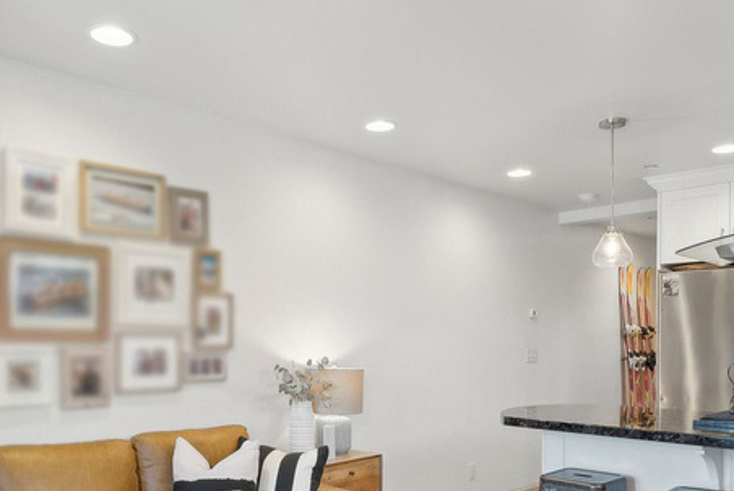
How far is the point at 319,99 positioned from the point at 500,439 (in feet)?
10.7

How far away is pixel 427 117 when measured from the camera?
4009 mm

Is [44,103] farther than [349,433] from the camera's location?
No

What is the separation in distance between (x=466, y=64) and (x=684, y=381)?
2895mm

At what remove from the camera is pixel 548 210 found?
651 cm

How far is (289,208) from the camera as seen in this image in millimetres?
4253

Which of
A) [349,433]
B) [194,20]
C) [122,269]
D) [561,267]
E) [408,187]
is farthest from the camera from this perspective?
[561,267]

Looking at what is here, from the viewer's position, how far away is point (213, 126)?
3913mm

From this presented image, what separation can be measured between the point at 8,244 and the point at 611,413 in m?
2.97

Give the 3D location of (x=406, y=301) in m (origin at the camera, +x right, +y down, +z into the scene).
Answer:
(0.27, 0.42, 4.96)

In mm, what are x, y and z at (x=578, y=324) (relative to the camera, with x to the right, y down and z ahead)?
(1982, 782, 6766)

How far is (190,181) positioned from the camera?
3752mm

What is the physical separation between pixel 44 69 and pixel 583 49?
2.36m

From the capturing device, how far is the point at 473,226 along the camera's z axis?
565cm

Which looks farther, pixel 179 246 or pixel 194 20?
pixel 179 246

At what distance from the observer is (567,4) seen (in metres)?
2.75

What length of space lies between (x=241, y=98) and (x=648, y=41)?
73.4 inches

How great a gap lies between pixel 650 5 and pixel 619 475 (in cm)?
201

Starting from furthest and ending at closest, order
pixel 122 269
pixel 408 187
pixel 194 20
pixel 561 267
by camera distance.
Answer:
1. pixel 561 267
2. pixel 408 187
3. pixel 122 269
4. pixel 194 20

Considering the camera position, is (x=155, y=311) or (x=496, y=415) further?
(x=496, y=415)

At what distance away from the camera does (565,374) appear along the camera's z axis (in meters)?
6.53

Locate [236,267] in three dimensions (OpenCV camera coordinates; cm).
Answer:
(-73, 14, 388)

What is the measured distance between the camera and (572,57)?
3.26 meters
